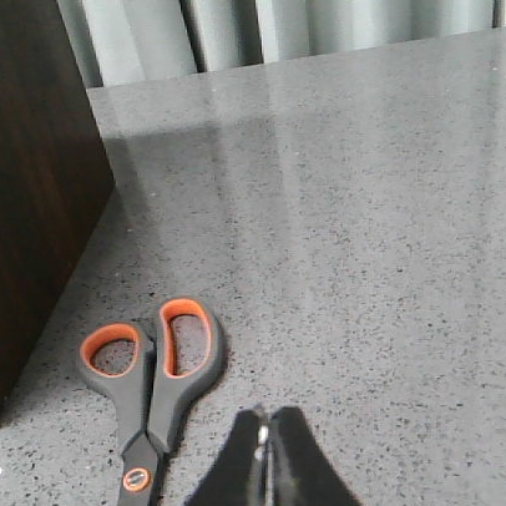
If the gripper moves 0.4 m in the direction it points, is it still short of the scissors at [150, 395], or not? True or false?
false
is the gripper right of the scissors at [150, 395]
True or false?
true
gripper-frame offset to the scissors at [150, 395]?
left: 0.056 m, down: 0.081 m, forward: 0.158 m
